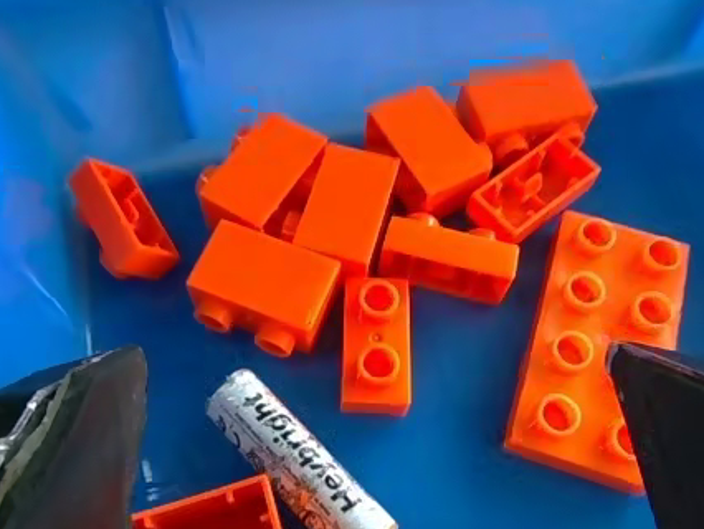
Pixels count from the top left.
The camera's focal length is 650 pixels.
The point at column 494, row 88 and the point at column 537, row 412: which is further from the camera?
the point at column 494, row 88
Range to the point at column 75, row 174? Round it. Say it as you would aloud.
sixteen centimetres
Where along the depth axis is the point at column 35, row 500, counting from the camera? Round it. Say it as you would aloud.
six centimetres
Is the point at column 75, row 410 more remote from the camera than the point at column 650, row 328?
no
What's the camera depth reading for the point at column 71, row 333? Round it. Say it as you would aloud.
fifteen centimetres
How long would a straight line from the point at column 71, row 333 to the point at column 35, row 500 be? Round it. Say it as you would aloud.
ten centimetres
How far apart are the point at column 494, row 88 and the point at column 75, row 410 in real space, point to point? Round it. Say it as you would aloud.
fourteen centimetres
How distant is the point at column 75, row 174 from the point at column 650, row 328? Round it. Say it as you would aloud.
fourteen centimetres
